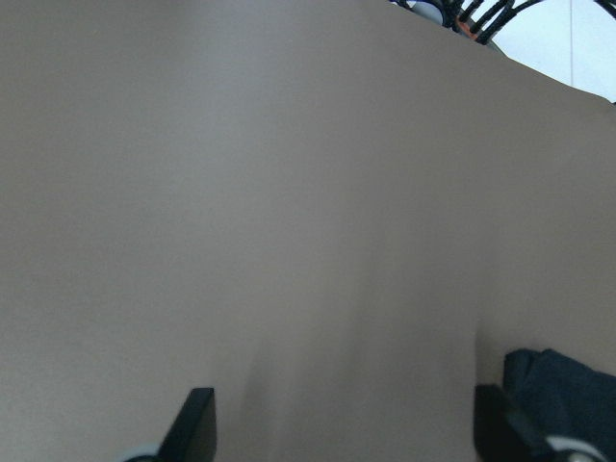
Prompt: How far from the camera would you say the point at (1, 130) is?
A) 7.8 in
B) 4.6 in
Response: A

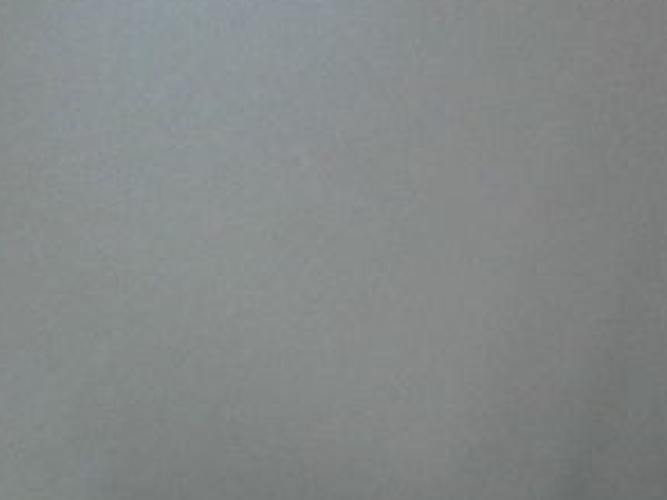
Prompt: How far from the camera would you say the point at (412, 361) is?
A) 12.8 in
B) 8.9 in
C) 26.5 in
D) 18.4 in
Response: B

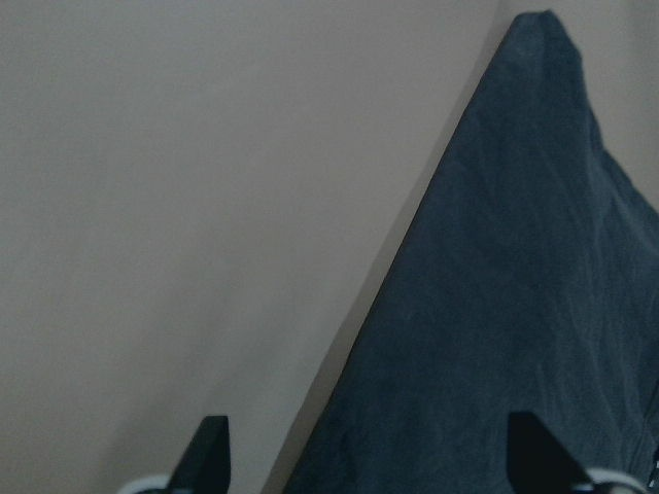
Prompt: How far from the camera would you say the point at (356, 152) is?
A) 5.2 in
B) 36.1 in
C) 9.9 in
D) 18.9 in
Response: C

